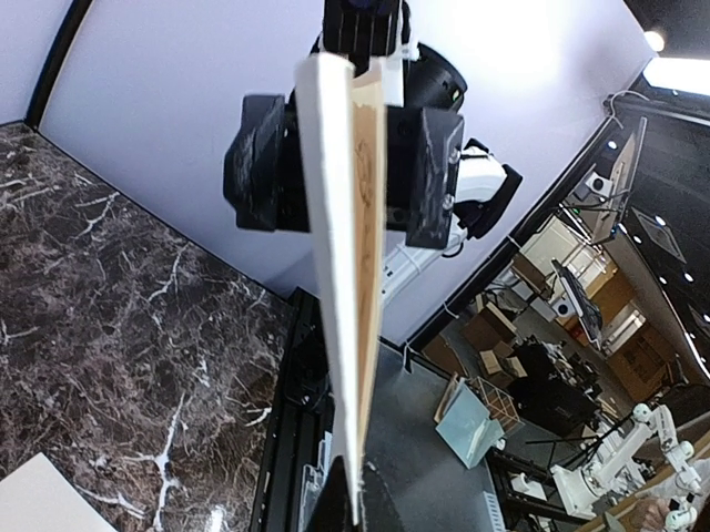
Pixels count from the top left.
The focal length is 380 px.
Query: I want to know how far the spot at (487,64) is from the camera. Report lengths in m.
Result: roughly 0.586 m
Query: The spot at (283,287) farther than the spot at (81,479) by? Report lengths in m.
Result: roughly 0.535 m
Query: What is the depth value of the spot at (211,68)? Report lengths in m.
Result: roughly 0.597 m
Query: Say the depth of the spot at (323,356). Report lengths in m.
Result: roughly 0.572 m
